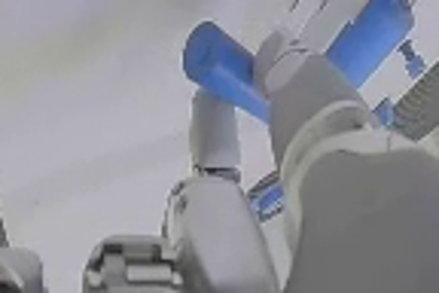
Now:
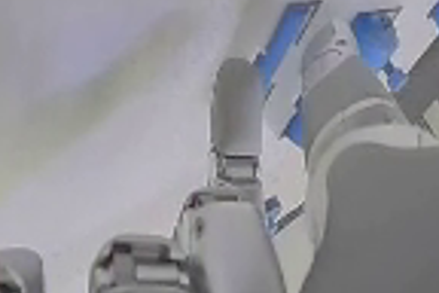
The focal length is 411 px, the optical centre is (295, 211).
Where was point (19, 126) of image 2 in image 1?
[66, 41]
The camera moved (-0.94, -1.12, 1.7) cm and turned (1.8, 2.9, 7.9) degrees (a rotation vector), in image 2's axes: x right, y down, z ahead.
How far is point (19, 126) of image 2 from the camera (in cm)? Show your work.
Same point in image 1: (66, 41)
Lens distortion: too large to triangulate
Depth by eye ≈ 10.1 cm
